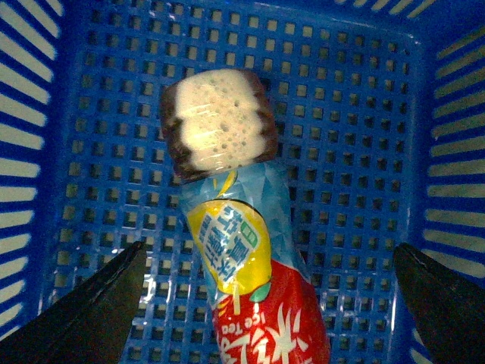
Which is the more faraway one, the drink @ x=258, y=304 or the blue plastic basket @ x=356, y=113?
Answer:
the blue plastic basket
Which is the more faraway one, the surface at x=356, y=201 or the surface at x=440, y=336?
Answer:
the surface at x=356, y=201
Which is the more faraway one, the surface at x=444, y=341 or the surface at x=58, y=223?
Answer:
the surface at x=58, y=223
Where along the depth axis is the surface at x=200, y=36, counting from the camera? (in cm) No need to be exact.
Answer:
approximately 22 centimetres
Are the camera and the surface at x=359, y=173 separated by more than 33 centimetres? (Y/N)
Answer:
N
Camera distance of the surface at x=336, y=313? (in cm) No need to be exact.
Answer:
approximately 22 centimetres
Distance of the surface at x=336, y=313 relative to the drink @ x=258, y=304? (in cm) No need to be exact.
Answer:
approximately 10 centimetres
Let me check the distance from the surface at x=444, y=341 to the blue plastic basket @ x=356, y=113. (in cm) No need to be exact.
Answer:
approximately 18 centimetres
